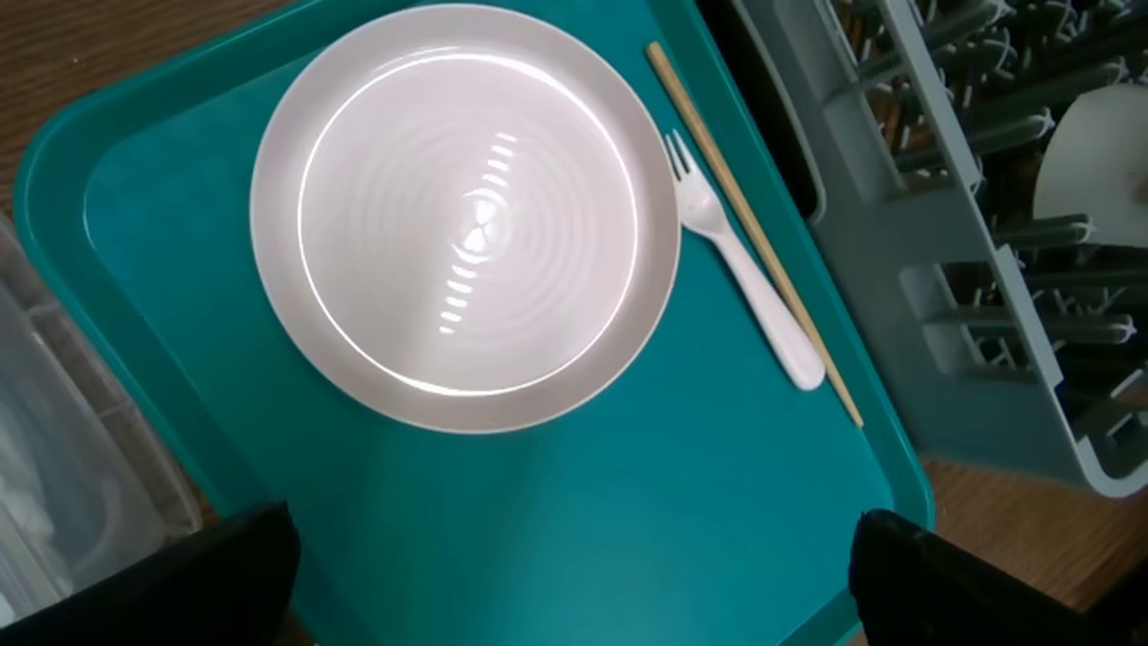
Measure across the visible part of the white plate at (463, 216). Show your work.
Physical span ≈ 18.4 cm
Edges: (252, 218), (677, 218)
Span in pixels = 677 − 252 = 425 px
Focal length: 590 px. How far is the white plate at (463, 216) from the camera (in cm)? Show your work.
Depth = focal length × physical span / span in pixels = 590 × 18.4 / 425 = 25.5 cm
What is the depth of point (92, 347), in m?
0.23
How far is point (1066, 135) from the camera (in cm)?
27.2
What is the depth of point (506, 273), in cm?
27.4
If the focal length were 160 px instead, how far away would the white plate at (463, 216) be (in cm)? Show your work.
Depth = focal length × physical span / span in pixels = 160 × 18.4 / 425 = 6.9 cm
